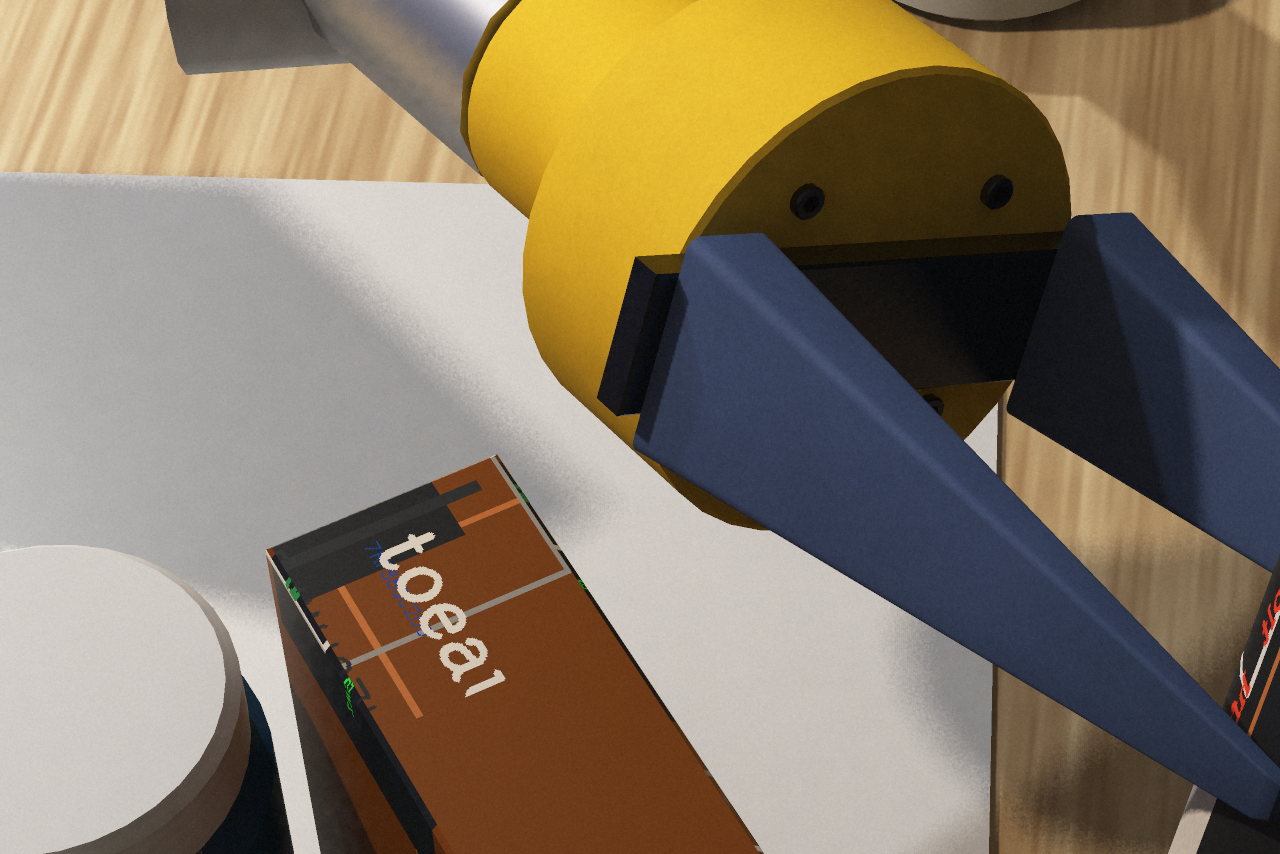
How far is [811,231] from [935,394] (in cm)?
4.3

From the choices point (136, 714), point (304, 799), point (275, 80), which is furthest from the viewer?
point (275, 80)

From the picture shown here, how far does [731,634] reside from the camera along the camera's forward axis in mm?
712

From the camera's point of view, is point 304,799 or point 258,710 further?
point 304,799

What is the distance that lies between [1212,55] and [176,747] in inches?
15.00

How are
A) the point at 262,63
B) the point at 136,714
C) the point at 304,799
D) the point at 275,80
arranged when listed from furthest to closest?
the point at 275,80 > the point at 304,799 > the point at 262,63 > the point at 136,714

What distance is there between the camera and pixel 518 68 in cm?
54.3

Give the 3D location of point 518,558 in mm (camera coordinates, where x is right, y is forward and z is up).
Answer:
(-17, 508, -18)

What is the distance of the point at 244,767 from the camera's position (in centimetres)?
52.3

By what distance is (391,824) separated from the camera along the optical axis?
1.652 ft

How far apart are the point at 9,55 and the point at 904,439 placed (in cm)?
42.3

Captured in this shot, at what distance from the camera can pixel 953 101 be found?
1.655 ft

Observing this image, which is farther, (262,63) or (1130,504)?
(1130,504)

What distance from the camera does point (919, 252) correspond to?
1.672ft

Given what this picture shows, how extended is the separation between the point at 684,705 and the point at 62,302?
0.557 ft

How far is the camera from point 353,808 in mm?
525

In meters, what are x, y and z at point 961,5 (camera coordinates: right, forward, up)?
(0.071, 0.820, 0.093)

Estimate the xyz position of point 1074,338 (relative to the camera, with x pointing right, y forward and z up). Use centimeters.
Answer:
(6.1, 52.1, 1.2)

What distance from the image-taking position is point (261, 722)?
537 millimetres

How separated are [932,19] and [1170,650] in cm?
18.3

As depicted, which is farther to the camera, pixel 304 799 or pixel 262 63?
pixel 304 799

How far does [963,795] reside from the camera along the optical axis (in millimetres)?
685

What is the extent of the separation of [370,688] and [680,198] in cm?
7.7
